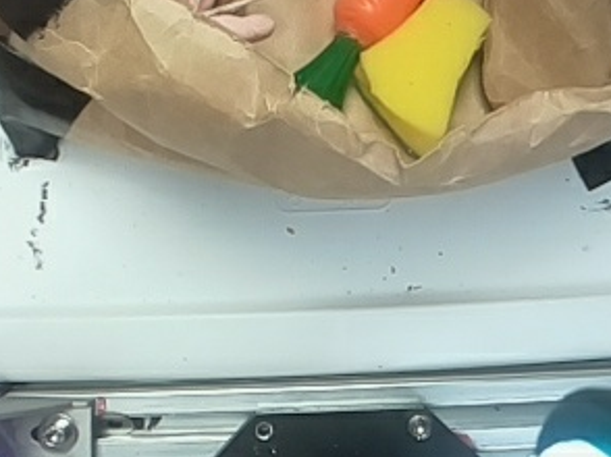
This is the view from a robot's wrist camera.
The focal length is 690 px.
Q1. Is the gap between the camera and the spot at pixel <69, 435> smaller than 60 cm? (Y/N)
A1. Y

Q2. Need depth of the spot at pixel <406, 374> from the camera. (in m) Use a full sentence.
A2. The camera is separated from the spot at pixel <406, 374> by 0.279 m.

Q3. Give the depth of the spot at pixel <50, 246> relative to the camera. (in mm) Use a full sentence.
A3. Looking through the camera, the spot at pixel <50, 246> is about 271 mm away.

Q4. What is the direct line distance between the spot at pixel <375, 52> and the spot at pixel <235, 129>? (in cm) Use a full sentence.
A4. The spot at pixel <375, 52> and the spot at pixel <235, 129> are 11.2 cm apart.

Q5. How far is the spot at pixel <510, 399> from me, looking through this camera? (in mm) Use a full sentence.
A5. The camera sees the spot at pixel <510, 399> at a depth of 279 mm.

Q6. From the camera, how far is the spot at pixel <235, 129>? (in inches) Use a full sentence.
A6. The spot at pixel <235, 129> has a depth from the camera of 6.4 in.

